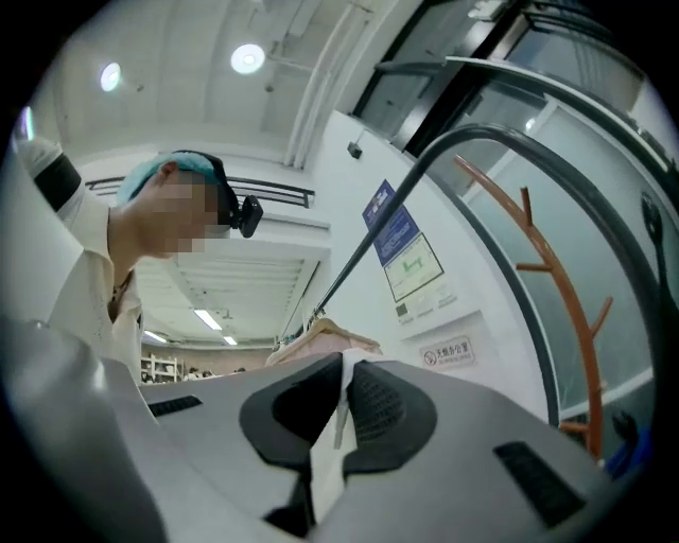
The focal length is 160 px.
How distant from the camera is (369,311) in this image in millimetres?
974

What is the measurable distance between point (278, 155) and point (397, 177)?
305.8 centimetres

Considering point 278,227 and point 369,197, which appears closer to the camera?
point 369,197

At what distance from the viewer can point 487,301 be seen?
1.352ft

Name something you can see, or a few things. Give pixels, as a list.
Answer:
- cloth (326, 456)

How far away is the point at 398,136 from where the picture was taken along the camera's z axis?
3.496 feet

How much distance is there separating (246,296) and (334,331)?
2699mm

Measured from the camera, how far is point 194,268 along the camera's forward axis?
1.738m

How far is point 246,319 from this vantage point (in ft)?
12.062

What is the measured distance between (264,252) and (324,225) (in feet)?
2.268

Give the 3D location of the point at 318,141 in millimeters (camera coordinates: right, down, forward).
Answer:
(-455, -2428, 2458)

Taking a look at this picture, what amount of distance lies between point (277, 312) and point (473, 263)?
385.5 centimetres

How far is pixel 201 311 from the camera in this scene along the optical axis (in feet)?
6.879

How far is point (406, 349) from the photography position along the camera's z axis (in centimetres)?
72.4

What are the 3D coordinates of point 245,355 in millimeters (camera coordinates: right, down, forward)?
(-3815, 3226, 5298)

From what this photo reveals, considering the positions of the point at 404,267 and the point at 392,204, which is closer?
the point at 392,204

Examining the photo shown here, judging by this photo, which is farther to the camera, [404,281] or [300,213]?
[300,213]

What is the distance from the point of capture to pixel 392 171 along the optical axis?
830 millimetres
